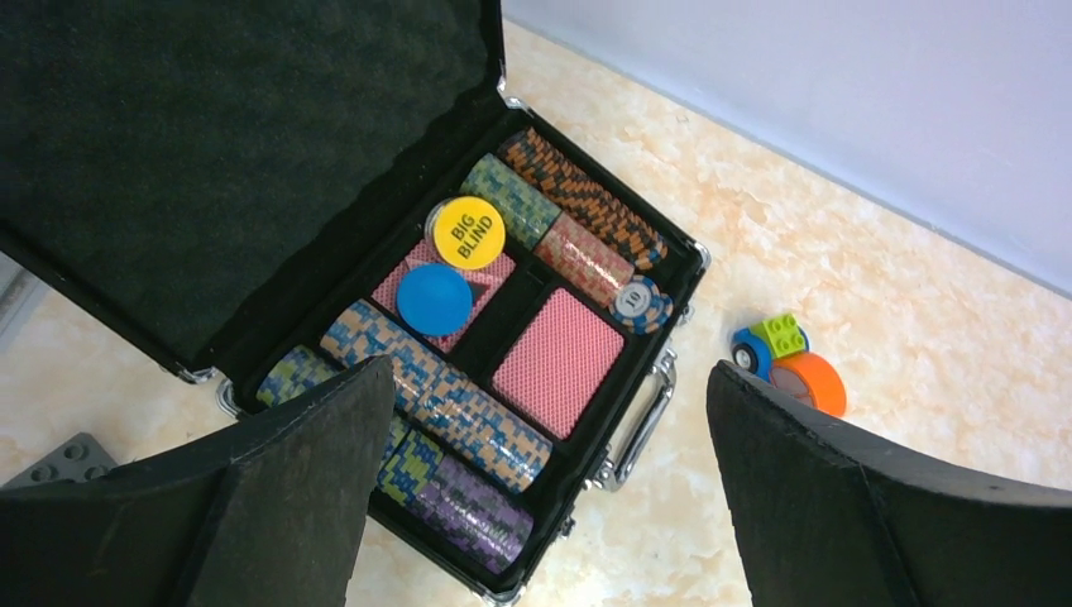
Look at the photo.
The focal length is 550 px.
Prompt: Compared with 3 cm, is the label wider? Yes or no?
Response: yes

Prompt: Against the label, is the black case at [243, 139] nearer to or farther from the camera? Reply closer or farther.
Response: closer

Prompt: To reach the label, does the black case at [243, 139] need to go left or right, judging by the image?
Response: right

